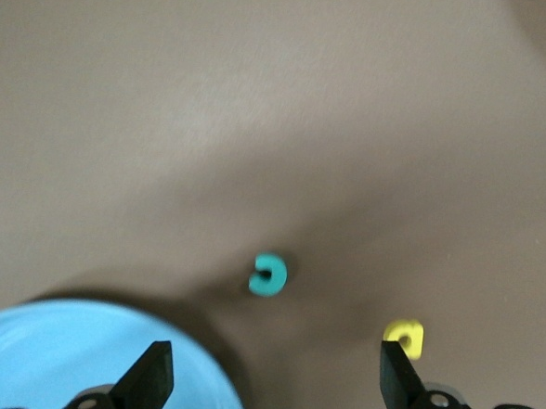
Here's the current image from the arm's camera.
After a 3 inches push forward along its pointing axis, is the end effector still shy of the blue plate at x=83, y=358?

no

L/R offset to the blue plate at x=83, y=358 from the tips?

Maybe 5 inches left.

